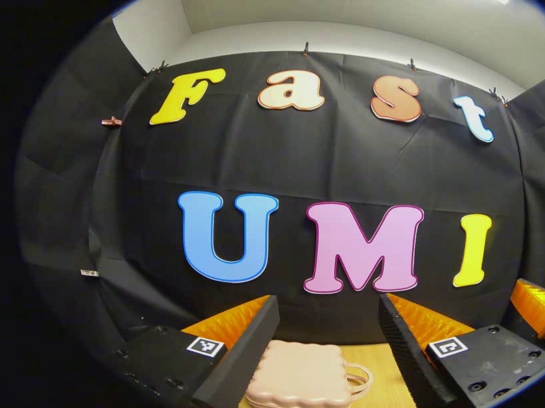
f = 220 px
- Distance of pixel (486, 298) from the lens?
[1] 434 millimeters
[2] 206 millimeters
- [1] 434 millimeters
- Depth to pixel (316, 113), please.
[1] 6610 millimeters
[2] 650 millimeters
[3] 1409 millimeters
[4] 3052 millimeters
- [2] 650 millimeters
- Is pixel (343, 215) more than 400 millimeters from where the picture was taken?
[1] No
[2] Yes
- [2] Yes
